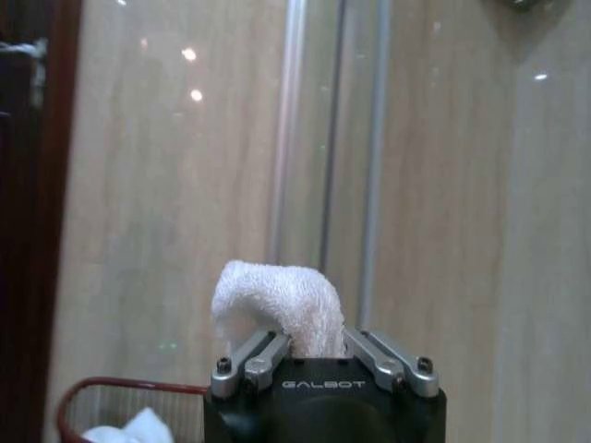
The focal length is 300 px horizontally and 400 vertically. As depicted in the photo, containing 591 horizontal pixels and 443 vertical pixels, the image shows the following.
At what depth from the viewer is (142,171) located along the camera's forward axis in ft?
2.478

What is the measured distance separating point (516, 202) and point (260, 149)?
2.667 ft

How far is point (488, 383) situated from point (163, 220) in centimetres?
104.0

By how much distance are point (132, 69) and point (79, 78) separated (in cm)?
12.0

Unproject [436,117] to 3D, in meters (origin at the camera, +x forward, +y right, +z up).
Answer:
(0.963, 0.445, 0.271)

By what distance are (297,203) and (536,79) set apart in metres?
0.821

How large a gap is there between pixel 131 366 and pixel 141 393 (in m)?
0.058

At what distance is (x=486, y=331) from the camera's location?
0.965 metres

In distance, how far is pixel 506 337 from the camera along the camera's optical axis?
91.2 centimetres

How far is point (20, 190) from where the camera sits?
30.35 inches

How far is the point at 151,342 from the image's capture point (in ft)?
2.444

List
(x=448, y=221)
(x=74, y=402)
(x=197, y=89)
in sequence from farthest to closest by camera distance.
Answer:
(x=448, y=221), (x=197, y=89), (x=74, y=402)

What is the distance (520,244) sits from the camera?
915 mm

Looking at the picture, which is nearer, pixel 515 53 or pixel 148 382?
pixel 148 382

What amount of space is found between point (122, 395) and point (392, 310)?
73.5 centimetres

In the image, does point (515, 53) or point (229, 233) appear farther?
point (515, 53)

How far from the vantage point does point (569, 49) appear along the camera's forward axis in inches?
33.88

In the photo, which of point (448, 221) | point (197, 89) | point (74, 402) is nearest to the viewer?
point (74, 402)

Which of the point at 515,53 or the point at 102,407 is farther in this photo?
the point at 515,53

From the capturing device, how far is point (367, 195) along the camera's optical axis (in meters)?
0.894

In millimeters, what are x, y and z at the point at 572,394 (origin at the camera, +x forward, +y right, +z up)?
(743, 682, -311)

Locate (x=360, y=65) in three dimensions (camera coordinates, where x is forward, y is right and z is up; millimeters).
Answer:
(906, 187, 373)

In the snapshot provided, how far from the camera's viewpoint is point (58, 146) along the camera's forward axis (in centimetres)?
69.5
